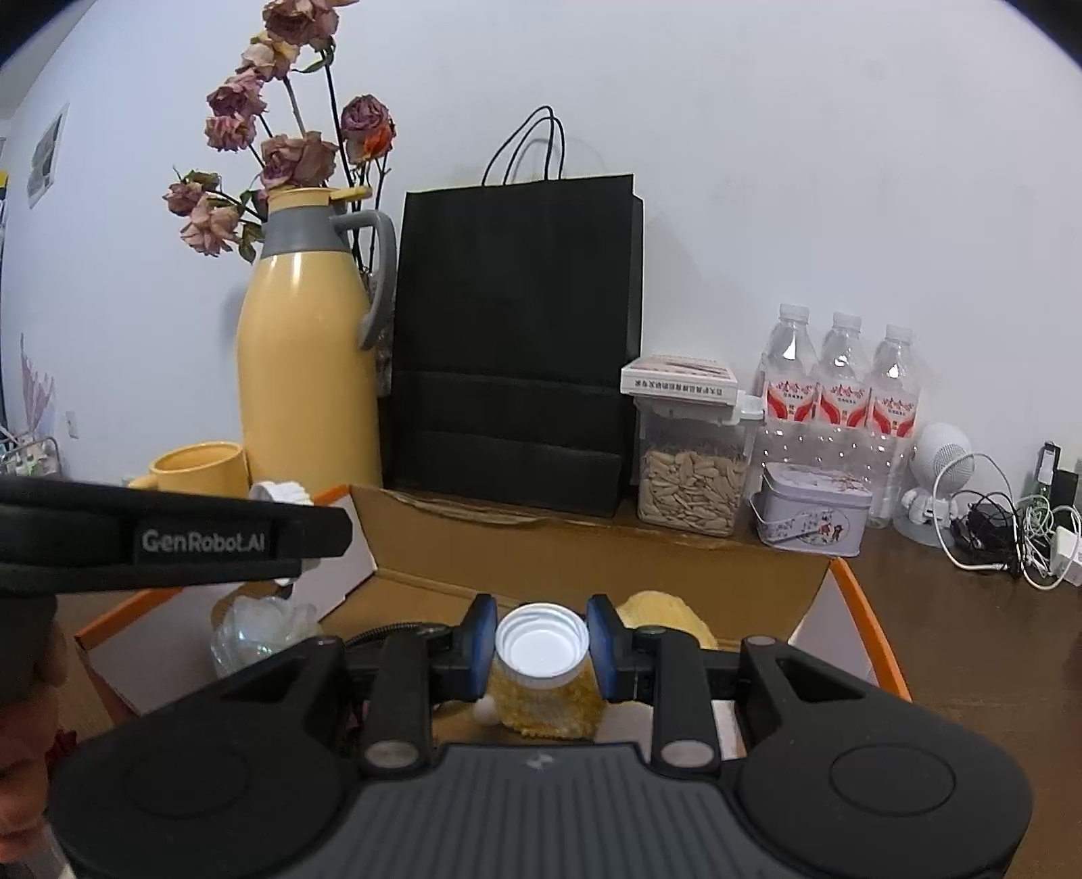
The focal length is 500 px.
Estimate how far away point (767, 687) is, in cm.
7.2
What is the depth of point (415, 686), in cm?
7.5
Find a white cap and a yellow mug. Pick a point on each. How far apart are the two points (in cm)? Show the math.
White cap: at (542, 642), depth ≈ 12.2 cm
Yellow mug: at (204, 468), depth ≈ 35.3 cm
Offset across the image ≈ 28.7 cm
Depth offset = 35.3 - 12.2 = 23.1 cm
Straight-line distance = √(offset across the image² + depth offset²) = √(28.7² + 23.1²) = 36.8 cm
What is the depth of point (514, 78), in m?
0.466
